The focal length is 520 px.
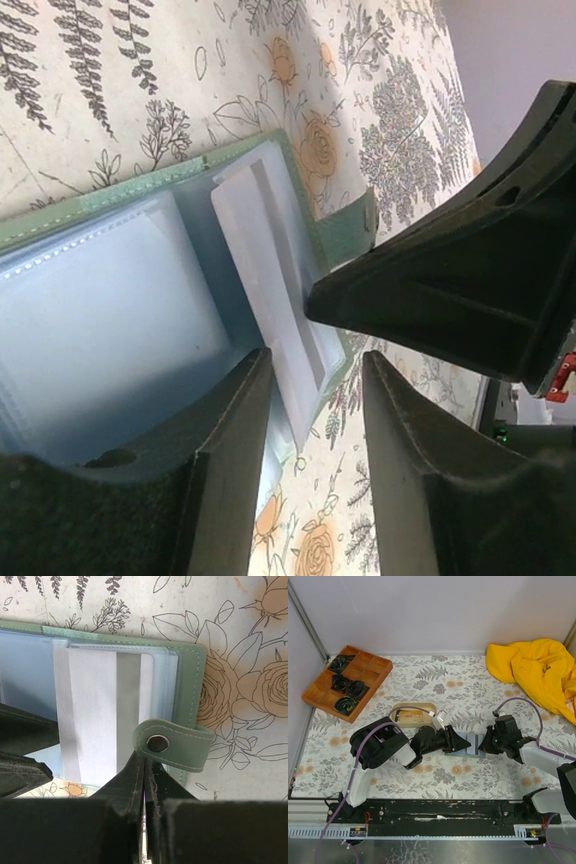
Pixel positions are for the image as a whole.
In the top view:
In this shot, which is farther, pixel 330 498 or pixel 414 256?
pixel 330 498

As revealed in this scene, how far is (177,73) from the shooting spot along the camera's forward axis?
0.528 ft

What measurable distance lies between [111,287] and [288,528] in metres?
0.11

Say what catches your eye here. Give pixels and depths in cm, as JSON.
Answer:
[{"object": "whitish grey-striped credit card", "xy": [264, 258], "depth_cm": 16.6}]

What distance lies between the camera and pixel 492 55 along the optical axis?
519 mm

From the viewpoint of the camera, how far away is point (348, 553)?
8.29 inches

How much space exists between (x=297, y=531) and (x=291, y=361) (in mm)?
62

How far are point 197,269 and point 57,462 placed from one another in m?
0.06

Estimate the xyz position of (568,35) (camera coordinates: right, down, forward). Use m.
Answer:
(0.276, -0.248, 0.486)

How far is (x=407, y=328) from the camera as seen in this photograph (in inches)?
7.37

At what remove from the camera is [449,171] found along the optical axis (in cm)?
41.9

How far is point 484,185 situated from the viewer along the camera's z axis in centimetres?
18.0

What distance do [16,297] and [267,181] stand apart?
0.09m

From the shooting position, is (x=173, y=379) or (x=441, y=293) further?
(x=441, y=293)

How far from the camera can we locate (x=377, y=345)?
0.26m

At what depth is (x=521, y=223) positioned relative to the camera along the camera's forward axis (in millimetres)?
164

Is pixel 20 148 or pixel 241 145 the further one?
pixel 241 145

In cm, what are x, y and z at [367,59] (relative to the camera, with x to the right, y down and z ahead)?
(4.6, -13.1, 29.4)
